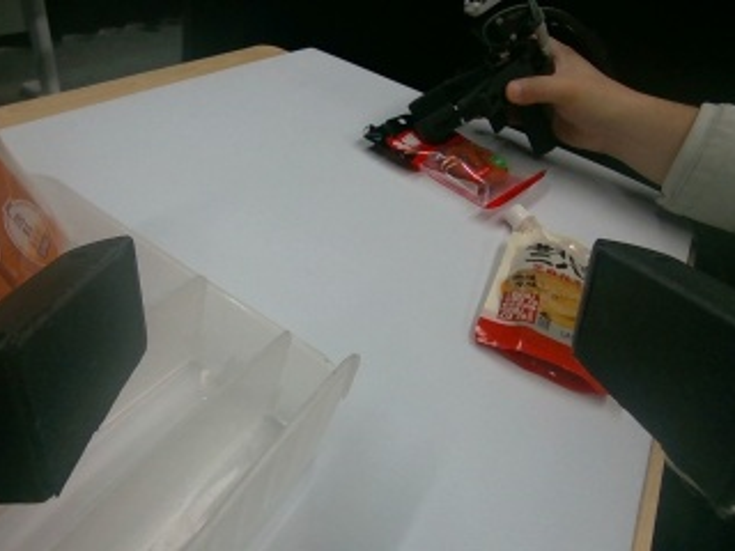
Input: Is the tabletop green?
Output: No, the tabletop is white.
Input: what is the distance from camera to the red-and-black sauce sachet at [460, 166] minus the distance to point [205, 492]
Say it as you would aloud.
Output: twenty-four centimetres
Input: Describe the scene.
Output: Two dark gripper jaws frame a white tabletop with wooden edges. A translucent divided plastic bin is on the left, and two colourful food packets lie on the right. At the top right, a person's hand holds a black device over one of the packets.
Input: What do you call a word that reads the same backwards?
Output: A palindrome
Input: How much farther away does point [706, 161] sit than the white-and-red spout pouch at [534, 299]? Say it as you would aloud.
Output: ten centimetres
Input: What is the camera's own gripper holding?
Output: The gripper's jaws are open and don't appear to be holding anything.
